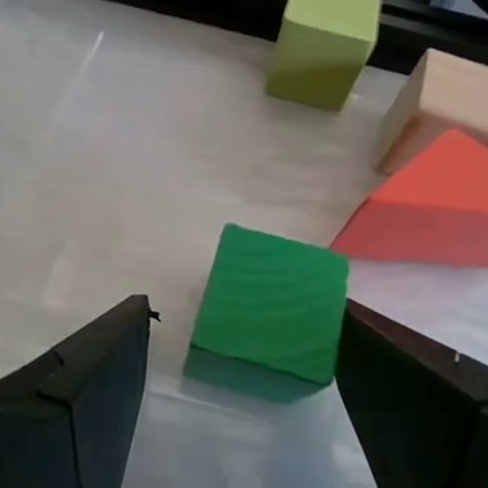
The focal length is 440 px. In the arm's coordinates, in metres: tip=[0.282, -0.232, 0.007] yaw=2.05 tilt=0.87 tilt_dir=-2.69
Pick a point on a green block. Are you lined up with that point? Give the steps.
Green block: pixel (270, 311)
Going straight down, the gripper lands at: (240, 316)
Offset right in the image ~ 0.004 m
Offset up in the image ~ -0.005 m
Image right, in the arm's axes = (cos(yaw), sin(yaw)) = (cos(2.05), sin(2.05)) = (-0.461, 0.887)
Image up, in the arm's axes = (-sin(yaw), cos(yaw)) = (-0.887, -0.461)
Move = offset right * image right + offset up * image up = 0.004 * (-0.461, 0.887) + (-0.005) * (-0.887, -0.461) = (0.003, 0.006) m
Goal = tip + move = (0.282, -0.232) + (0.003, 0.006) = (0.285, -0.226) m
Length of the move = sqrt(0.003**2 + 0.006**2) = 0.007 m
Lined up (within 0.02 m)? 0.007 < 0.02, so yes
